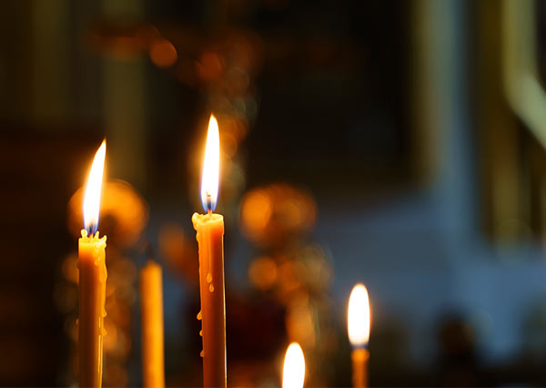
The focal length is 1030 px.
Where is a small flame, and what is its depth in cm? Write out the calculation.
Pixel: (211, 167)
Edges: (208, 210), (213, 115)
Apparent size = √((213 − 208)² + (210 − 115)²) = 95 px
Real size ≈ 2.8 cm
Depth = focal length × real size ÷ apparent size = 1030 × 2.8 ÷ 95 = 30.4 cm
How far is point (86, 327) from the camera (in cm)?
27.9
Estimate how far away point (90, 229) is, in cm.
28.8
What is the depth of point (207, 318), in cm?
28.1
